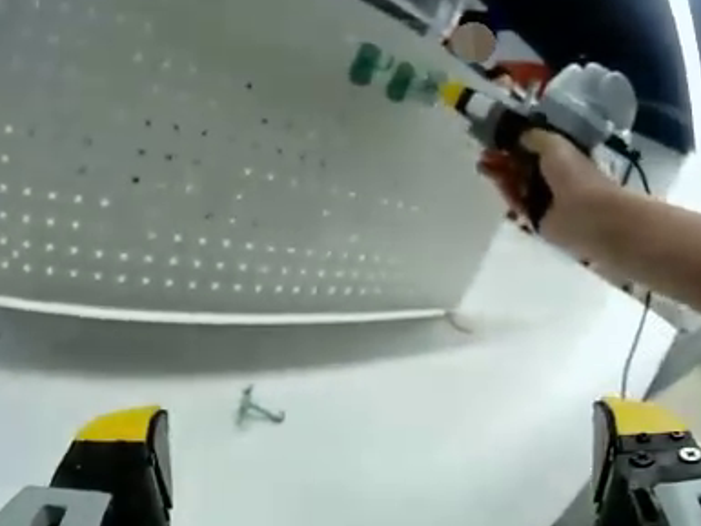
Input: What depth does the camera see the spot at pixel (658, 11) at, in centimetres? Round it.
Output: Depth: 196 cm.
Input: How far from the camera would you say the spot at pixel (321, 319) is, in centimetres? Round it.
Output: Maybe 51 cm.
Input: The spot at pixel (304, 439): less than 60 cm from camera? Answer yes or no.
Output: Yes.
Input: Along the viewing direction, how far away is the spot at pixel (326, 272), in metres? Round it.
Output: It's 0.47 m away.
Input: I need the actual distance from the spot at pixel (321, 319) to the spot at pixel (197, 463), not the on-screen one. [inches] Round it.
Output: approx 11 in
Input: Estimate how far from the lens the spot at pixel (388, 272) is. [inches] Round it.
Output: Maybe 21 in.
